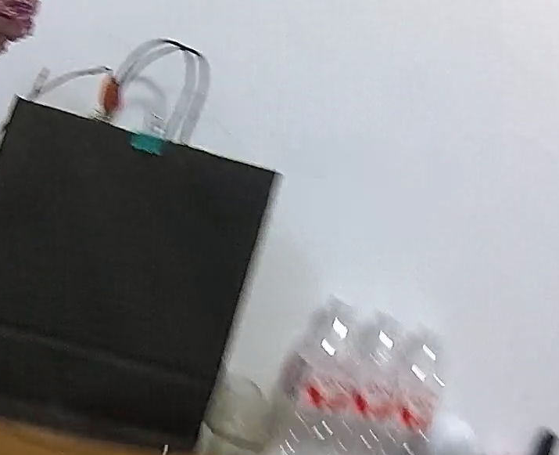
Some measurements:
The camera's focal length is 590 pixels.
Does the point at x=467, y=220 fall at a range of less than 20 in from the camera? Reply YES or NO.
NO
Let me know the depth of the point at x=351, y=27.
27.0 in
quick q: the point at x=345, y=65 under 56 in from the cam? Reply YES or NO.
YES
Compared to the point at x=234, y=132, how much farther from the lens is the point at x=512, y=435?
6.2 in
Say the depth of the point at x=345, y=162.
27.2 in
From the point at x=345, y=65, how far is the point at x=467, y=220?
9.9 in
